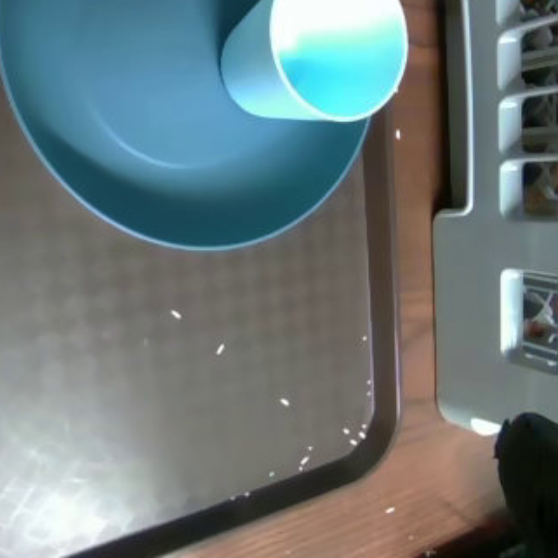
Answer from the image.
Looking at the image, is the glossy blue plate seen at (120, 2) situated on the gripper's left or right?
left
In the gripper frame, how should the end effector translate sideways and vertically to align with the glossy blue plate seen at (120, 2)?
left 5.9 cm / up 5.7 cm
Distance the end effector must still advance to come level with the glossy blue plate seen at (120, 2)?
approx. 25.7 cm
